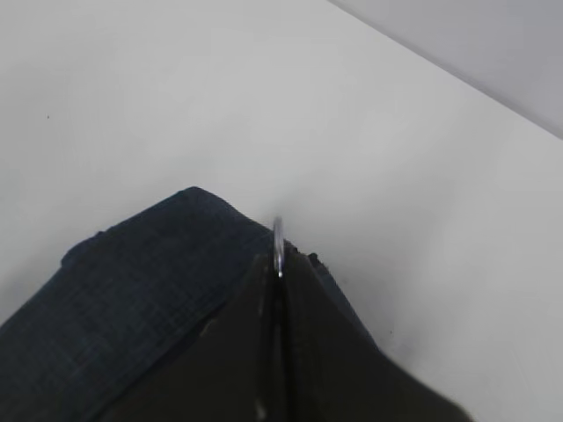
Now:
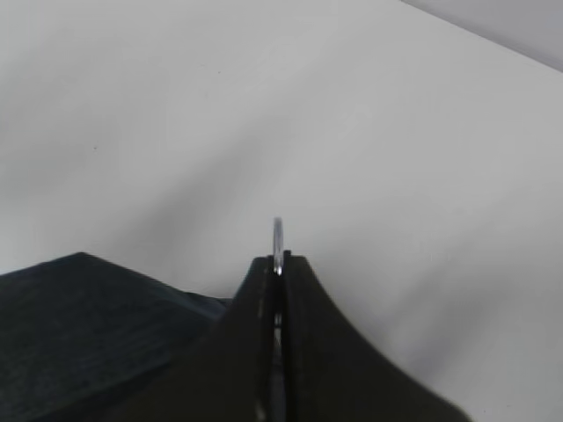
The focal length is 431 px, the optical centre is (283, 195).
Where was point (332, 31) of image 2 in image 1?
[281, 23]
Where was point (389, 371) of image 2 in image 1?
on the gripper
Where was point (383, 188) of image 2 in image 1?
[345, 162]
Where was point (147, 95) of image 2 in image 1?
[99, 66]
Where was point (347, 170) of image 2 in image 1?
[313, 146]
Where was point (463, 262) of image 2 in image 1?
[409, 216]
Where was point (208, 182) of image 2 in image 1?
[188, 156]
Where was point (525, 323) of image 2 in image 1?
[453, 254]
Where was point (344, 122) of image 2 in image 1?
[305, 106]
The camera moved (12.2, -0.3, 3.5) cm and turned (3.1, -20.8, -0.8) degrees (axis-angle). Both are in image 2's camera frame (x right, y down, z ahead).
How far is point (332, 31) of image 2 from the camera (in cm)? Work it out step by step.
Match in image 1: (281, 23)
Lens distortion: small
Without the rotation = (281, 23) rotated by (-3.1, 20.8, 0.8) degrees = (445, 40)
Parallax in x = 445 − 332 = 113 px
Pixels from centre = 445 − 283 = 162 px
Depth = (focal length × move right − pixels from centre × move ahead) / parallax = (431 × 12.2 − 162 × 3.5) / 113 = (5258.2 − 567) / 113 = 4691.2 / 113 = 41.5 cm
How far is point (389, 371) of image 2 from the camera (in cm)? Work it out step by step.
Match in image 1: it moves with the camera, so can't triangulate
Depth by eye ≈ 6.8 cm
